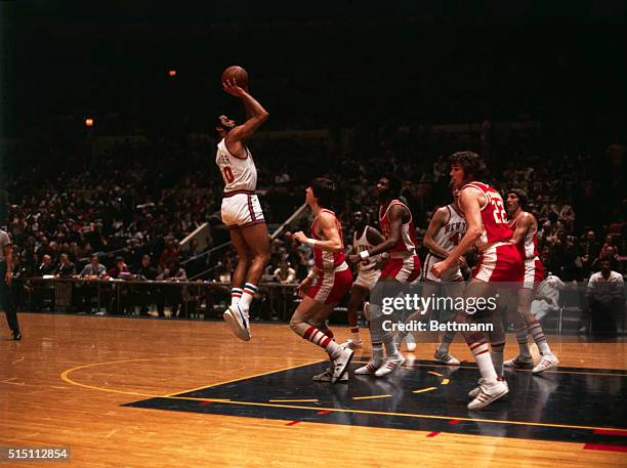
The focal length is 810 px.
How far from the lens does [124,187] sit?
2244cm

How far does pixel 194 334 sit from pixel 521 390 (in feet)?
20.4

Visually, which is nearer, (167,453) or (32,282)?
(167,453)

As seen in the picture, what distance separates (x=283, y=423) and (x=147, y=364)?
3.55 metres

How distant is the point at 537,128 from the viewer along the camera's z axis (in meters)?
20.0

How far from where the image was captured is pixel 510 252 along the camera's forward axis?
6.07 m

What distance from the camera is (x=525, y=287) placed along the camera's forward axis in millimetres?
8172

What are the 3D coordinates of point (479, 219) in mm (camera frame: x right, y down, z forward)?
(1184, -102, 5785)

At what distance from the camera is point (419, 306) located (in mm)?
10727

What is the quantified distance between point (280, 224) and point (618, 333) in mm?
9869

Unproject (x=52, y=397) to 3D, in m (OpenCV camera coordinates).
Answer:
(-2.08, 1.31, 6.48)

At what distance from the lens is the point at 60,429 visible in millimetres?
5223

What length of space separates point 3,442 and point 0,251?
6175mm

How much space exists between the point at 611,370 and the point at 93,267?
1081 cm

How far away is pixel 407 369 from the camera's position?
26.9 ft

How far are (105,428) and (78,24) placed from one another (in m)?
21.3

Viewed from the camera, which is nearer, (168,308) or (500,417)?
(500,417)

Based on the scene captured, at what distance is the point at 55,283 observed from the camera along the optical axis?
1636 cm

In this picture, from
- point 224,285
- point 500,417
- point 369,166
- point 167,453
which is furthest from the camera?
point 369,166

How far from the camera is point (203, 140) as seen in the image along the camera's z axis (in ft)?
78.4

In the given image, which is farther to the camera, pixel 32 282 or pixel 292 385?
pixel 32 282

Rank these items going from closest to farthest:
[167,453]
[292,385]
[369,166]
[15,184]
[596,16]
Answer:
[167,453] < [292,385] < [596,16] < [369,166] < [15,184]

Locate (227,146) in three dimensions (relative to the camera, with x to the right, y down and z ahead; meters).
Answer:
(-0.70, -0.71, 6.61)
